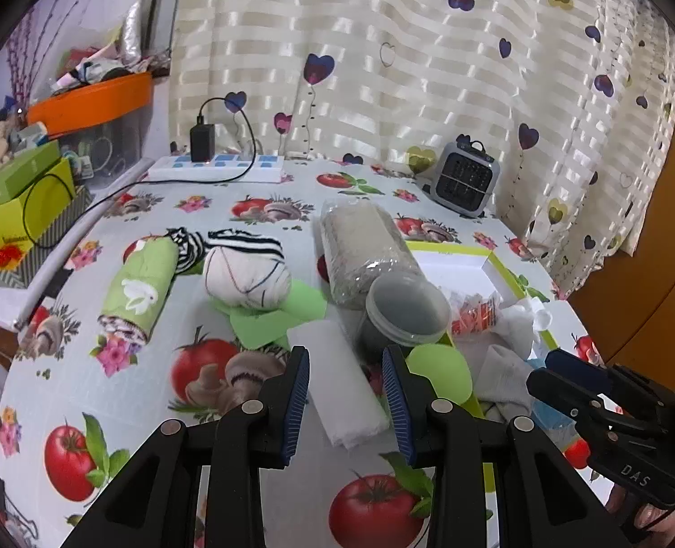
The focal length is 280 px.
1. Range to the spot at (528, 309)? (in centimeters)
roughly 25.5 cm
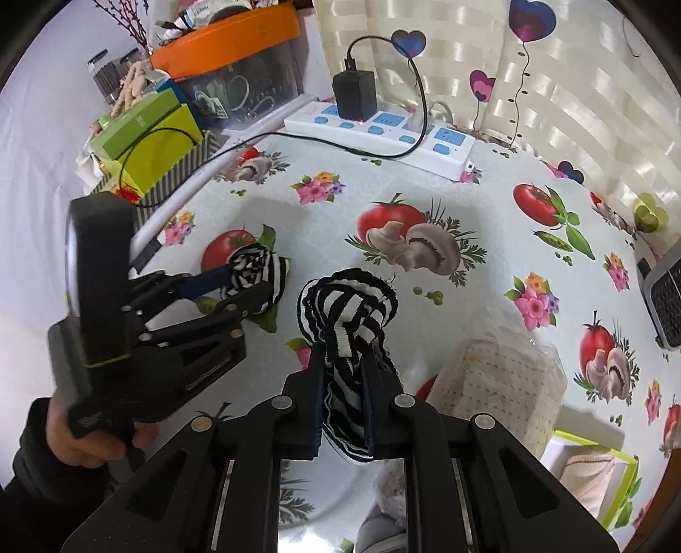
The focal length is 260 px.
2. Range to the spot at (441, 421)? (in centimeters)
roughly 6.5 cm
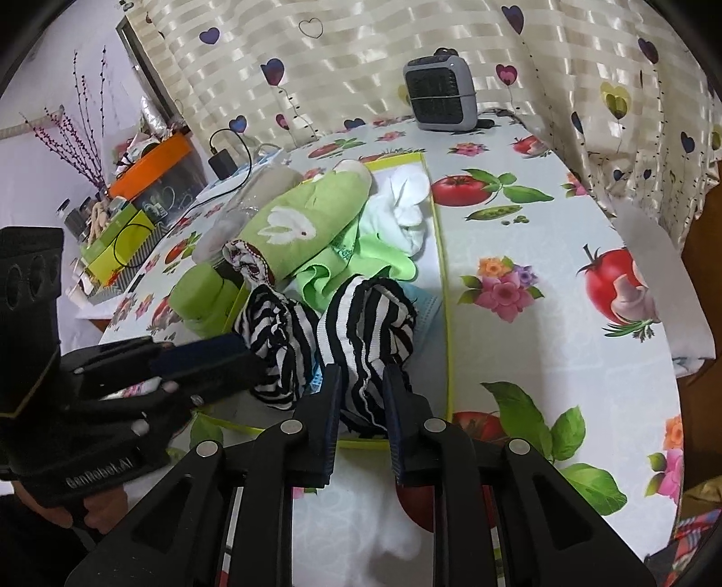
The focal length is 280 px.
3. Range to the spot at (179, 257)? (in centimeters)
roughly 41.7 cm
